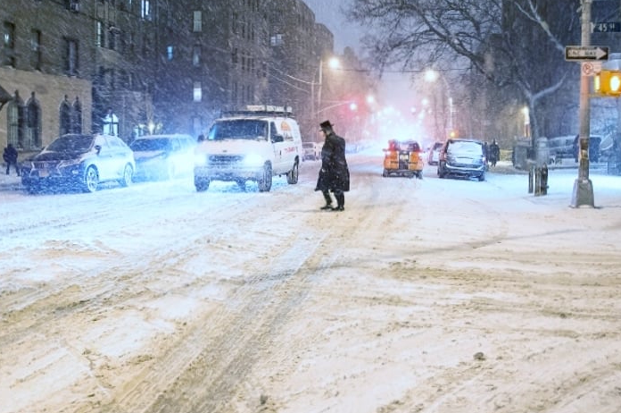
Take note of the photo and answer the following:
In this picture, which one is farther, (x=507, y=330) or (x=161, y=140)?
(x=161, y=140)

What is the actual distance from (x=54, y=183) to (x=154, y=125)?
3715 centimetres

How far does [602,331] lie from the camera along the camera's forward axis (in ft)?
19.3

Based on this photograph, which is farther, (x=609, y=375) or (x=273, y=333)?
(x=273, y=333)

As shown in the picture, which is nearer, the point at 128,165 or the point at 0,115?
the point at 128,165

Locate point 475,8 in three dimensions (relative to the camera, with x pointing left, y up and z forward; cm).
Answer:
(-901, 1087, 3588)

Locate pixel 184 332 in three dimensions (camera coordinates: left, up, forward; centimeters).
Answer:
(109, -109, 565)

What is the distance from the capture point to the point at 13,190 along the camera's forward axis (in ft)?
65.9

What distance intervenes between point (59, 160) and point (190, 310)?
46.8 feet

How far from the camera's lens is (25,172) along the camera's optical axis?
1873 cm

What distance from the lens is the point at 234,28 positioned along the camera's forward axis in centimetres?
6434

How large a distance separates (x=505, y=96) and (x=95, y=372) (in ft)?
172

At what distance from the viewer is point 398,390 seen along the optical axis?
14.5ft

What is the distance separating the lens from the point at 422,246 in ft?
33.2

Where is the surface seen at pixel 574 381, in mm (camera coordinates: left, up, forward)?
(-1810, -1197, 4663)

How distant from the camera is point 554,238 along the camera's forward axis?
36.6ft

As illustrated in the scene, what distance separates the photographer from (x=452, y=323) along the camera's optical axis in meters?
6.00

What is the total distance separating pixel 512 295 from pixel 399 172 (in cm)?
2157

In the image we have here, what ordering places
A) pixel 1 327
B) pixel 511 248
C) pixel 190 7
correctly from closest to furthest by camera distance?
pixel 1 327, pixel 511 248, pixel 190 7

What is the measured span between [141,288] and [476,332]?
3.56 m

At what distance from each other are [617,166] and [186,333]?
89.3 feet

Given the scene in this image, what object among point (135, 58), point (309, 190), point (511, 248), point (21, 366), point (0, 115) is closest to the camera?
point (21, 366)

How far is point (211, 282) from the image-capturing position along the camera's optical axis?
7491mm
